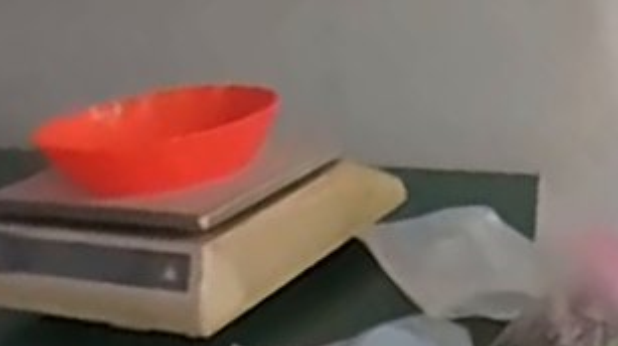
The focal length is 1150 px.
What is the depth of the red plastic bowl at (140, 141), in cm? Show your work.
Edge pixels: (38, 149), (280, 101)
True size ≈ 22.3 cm
Size in pixels = √((280 − 38)² + (149 − 101)²) = 247 px
Depth = focal length × true size / size in pixels = 1150 × 22.3 / 247 = 103.8 cm
